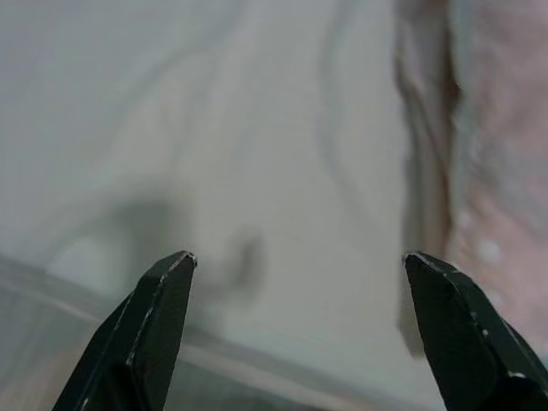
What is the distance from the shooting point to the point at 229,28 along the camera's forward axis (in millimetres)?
304

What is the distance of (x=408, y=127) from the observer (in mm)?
285

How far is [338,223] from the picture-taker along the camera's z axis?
0.261m

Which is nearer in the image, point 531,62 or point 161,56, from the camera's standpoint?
point 531,62

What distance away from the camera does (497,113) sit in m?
0.220

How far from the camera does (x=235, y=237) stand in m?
0.256

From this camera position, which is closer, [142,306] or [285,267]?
[142,306]

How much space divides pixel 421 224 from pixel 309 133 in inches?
4.24

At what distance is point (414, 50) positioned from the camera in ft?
1.004

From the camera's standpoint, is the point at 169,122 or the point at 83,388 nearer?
the point at 83,388

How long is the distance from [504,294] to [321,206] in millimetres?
124

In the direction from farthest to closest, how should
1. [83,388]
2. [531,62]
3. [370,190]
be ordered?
[370,190] > [531,62] > [83,388]

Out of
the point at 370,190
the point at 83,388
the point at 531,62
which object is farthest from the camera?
the point at 370,190

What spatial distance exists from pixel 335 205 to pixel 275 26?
0.546 feet

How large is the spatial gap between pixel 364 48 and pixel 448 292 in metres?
0.270

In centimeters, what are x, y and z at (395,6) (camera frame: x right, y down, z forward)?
(10.9, -17.9, 31.9)

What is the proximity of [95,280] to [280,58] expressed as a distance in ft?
0.725

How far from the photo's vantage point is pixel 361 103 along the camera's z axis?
29.0cm

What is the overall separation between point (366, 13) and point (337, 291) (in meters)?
0.243

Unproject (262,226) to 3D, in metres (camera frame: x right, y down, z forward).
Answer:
(-0.008, 0.015, 0.259)

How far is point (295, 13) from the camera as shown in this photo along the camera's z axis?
0.312m

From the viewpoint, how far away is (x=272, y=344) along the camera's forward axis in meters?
0.238

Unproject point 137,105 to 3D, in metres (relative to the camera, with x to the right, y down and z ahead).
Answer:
(-0.106, -0.078, 0.279)
